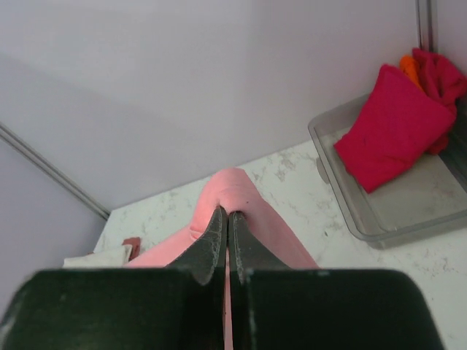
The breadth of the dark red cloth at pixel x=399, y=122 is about 22 centimetres.
